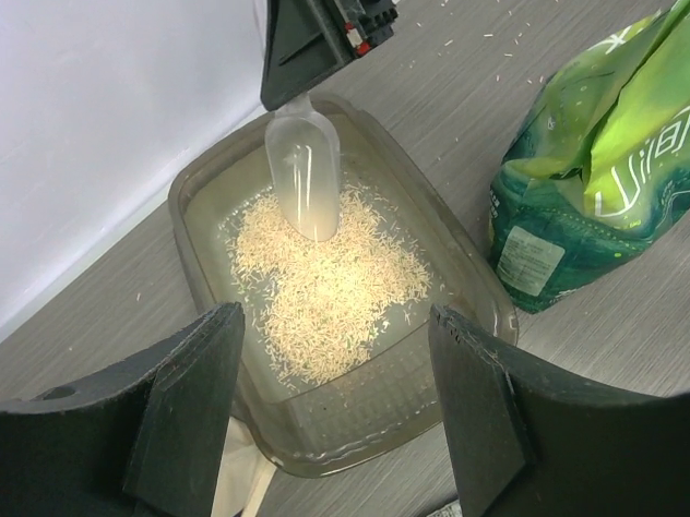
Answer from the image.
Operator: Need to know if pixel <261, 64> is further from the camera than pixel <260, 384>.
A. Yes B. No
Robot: A. Yes
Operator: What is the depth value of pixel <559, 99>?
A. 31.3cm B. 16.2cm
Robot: A. 31.3cm
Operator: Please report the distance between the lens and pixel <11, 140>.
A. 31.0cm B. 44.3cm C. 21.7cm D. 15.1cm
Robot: B. 44.3cm
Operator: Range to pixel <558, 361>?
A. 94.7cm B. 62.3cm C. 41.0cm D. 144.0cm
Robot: C. 41.0cm
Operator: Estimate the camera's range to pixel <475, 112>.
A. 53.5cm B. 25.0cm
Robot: A. 53.5cm
